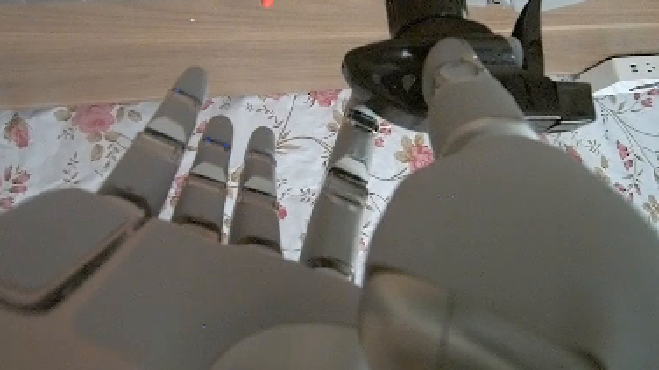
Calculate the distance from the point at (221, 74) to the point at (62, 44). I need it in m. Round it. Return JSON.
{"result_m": 0.20}
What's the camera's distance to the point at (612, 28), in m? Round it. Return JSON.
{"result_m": 0.62}
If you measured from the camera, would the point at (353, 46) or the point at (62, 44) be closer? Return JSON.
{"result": "point at (62, 44)"}
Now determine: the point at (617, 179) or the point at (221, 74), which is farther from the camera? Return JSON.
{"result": "point at (617, 179)"}
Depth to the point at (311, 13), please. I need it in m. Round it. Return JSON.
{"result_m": 0.44}
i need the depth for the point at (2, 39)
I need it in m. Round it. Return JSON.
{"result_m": 0.38}
